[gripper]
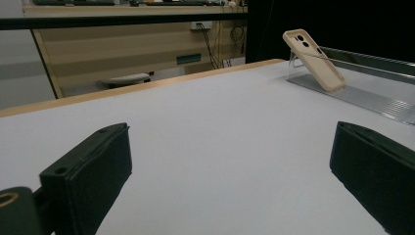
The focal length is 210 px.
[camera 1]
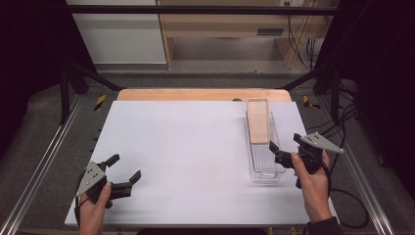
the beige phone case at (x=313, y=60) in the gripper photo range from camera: 47.5 cm
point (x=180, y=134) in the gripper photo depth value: 30.5 cm
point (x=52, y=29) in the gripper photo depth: 112.9 cm
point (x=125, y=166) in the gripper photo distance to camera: 8.7 cm
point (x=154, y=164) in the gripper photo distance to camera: 24.8 cm
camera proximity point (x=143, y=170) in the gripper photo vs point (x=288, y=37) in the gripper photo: Point (x=143, y=170) in the gripper photo
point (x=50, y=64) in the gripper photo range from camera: 119.4 cm
